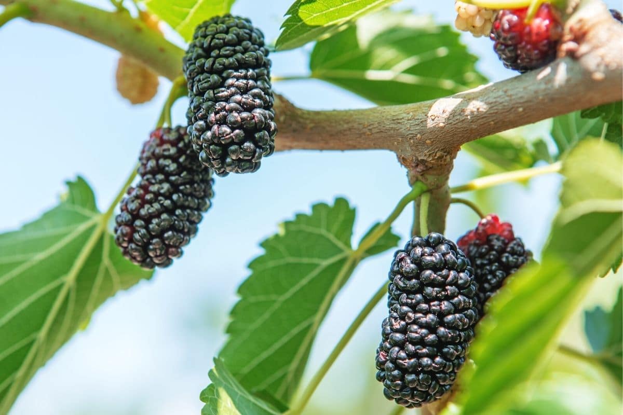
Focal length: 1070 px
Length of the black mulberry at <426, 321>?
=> approximately 2.5cm
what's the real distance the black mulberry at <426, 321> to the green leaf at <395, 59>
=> approximately 9.7cm
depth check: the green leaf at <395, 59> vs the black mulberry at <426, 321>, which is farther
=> the green leaf
